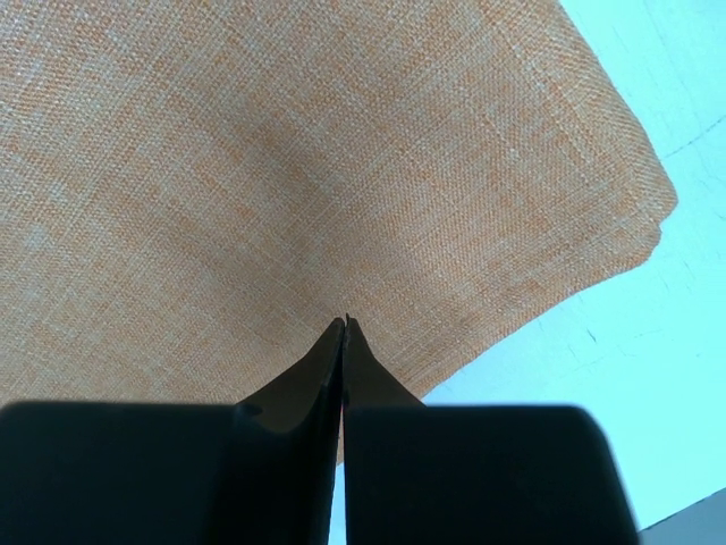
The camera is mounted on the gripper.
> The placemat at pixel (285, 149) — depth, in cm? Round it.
17 centimetres.
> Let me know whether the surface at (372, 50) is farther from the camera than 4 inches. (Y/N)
Y.
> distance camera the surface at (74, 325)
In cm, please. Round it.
20 centimetres.
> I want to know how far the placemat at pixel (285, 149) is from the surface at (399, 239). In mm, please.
62 millimetres.
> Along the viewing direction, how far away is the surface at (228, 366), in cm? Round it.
22 centimetres.
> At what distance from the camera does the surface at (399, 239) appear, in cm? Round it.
20 centimetres.
